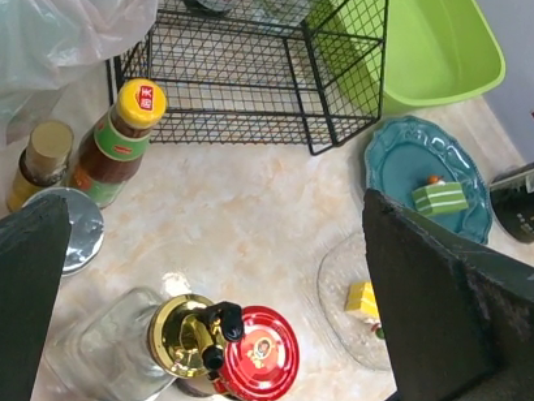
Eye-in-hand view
If the red-lidded jar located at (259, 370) and the small bottle located at (108, 158) were swept leftward together in the camera's view, which of the red-lidded jar or the small bottle located at (108, 158) would be at the back, liable to be bumped from behind?
a) the red-lidded jar
b) the small bottle
a)
If the arms must not cross, with one working from the image's left and the other from its right, which object goes to the right arm, the red-lidded jar or the small bottle located at (108, 158)?
a) the red-lidded jar
b) the small bottle
a)
Looking from the bottom of the picture upward, is the small bottle located at (108, 158) seen earlier than the red-lidded jar?
a) yes
b) no
b)
